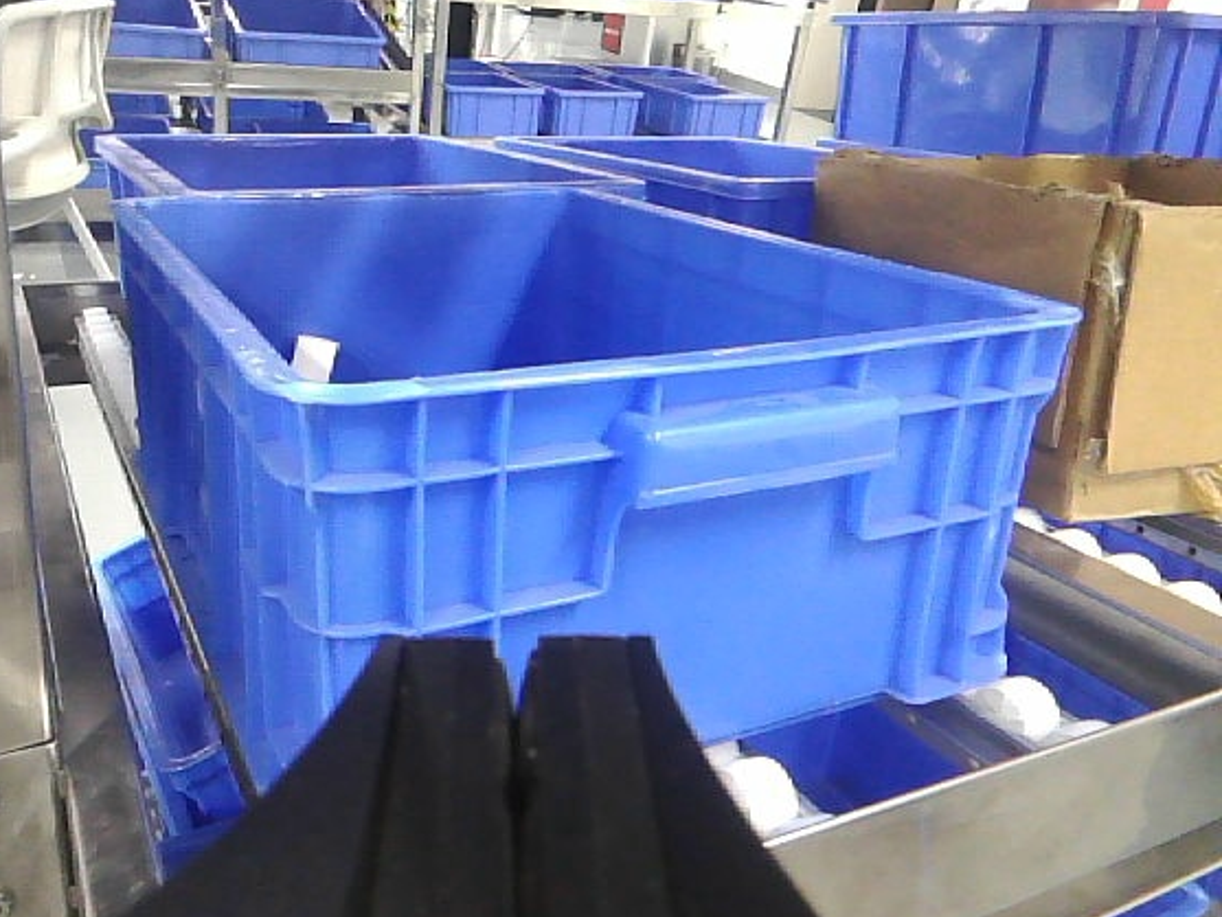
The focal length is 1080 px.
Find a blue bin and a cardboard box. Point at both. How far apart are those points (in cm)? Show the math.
Blue bin: pixel (604, 415), depth ≈ 33.3 cm
Cardboard box: pixel (1117, 238), depth ≈ 61.4 cm
Offset across the image ≈ 32.8 cm
Depth offset = 61.4 − 33.3 = 28.1 cm
Straight-line distance = √(offset across the image² + depth offset²) = √(32.8² + 28.1²) = 43.2 cm
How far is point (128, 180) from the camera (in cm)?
73.7
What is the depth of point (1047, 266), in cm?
65.6
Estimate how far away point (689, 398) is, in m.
0.347
